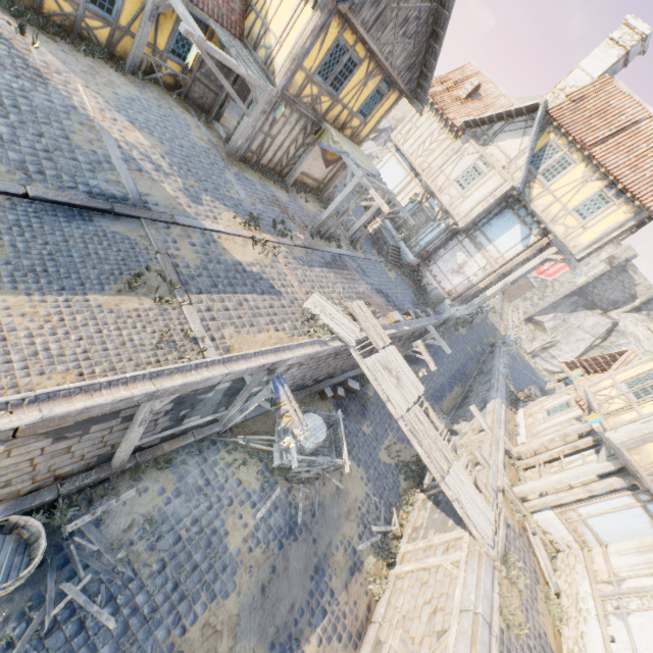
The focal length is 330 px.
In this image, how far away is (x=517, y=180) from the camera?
16.4 meters

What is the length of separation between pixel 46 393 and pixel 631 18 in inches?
1014

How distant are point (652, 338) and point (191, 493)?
182 feet

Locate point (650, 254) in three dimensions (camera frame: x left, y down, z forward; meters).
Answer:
(-67.28, -14.94, 67.81)

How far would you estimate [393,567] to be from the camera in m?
10.7

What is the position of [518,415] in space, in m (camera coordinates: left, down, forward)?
(-10.86, 5.04, 18.44)

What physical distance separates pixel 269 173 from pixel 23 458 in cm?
1264

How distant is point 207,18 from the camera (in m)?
10.6

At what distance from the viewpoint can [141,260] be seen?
6945 millimetres

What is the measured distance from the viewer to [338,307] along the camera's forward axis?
11602mm

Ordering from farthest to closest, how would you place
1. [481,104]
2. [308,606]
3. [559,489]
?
[481,104] → [559,489] → [308,606]

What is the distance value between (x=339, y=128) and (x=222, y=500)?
1476cm

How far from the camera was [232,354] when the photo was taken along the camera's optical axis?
7.01 m

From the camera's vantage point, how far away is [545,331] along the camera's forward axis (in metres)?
46.6

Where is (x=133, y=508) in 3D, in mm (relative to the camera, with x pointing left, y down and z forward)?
(4219, 3974, 7125)

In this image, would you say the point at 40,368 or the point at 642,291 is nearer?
the point at 40,368

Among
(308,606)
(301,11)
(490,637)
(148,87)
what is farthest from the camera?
(148,87)

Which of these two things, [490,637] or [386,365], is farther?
[386,365]

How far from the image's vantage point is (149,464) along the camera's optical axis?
306 inches

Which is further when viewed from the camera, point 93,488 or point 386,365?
point 386,365

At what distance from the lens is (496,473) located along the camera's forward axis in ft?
40.3

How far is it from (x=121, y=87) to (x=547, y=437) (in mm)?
20230

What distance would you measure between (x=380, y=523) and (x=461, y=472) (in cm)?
356
